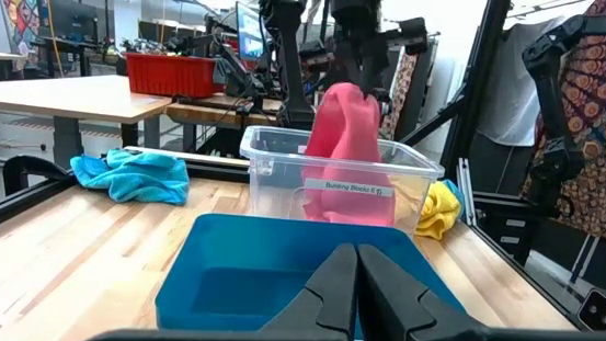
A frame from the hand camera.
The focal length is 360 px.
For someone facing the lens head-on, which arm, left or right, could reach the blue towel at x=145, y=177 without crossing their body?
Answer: right
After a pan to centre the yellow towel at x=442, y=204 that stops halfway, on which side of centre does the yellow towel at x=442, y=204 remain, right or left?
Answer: right
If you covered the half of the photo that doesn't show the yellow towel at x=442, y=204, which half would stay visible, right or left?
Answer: right
